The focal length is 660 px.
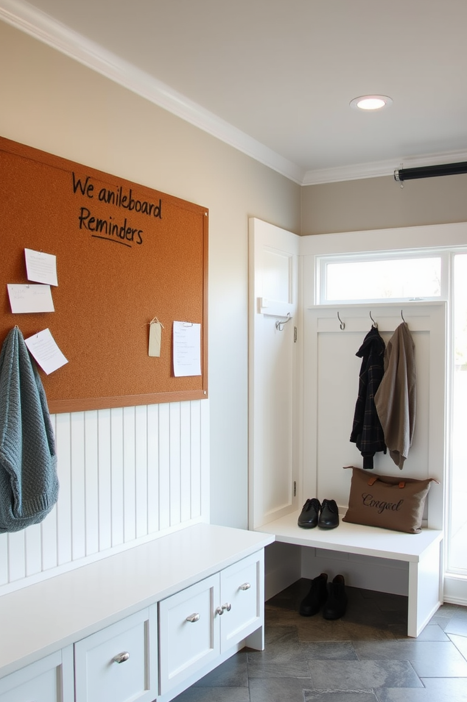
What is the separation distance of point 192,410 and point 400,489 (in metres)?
1.30

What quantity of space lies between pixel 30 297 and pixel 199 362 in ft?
3.36

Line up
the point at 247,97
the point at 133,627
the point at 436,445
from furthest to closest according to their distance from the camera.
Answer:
the point at 436,445, the point at 247,97, the point at 133,627

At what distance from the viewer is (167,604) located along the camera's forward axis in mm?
2308

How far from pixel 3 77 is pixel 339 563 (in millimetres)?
3103

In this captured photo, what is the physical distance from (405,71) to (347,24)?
0.46 m

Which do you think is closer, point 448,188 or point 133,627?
point 133,627

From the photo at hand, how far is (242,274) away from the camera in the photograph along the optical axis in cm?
346

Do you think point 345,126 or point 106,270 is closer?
point 106,270

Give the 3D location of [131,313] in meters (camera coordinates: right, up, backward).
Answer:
(-0.41, 0.15, -2.66)

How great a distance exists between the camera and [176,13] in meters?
2.23

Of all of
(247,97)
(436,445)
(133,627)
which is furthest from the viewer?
(436,445)

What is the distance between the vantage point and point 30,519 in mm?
2060

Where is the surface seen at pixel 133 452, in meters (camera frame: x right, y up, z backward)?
(-0.41, -0.42, -2.69)

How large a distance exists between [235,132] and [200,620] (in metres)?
2.28

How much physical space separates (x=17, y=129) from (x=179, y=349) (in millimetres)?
1110

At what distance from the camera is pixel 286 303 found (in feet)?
12.5

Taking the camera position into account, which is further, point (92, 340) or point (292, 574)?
point (292, 574)

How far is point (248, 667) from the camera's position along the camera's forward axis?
9.32 feet

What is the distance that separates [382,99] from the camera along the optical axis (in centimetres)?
291

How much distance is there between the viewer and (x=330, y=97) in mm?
2907

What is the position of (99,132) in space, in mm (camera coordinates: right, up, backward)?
(-508, 825, -2564)

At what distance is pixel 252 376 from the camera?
11.5 ft
